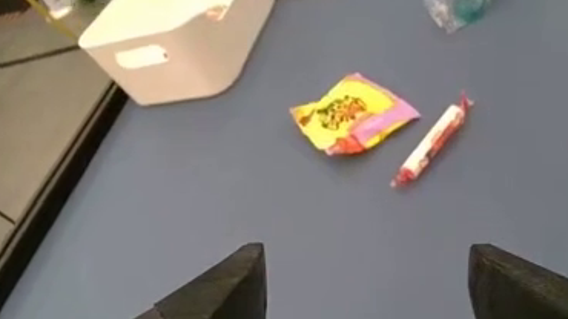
Operator: Is the yellow packet at 346,121 on the gripper's line, within 2 inches?
Robot: yes
Operator: offset fingertips→the white bin at 169,39, gripper frame, all three axes
Measure in inches. A rough figure will do.
Robot: 6 inches to the left, then 1 inch up, then 14 inches forward
Operator: Suppose you drive the end effector forward by 30 inches. Would you still come up short of the yellow packet at 346,121?
Robot: no
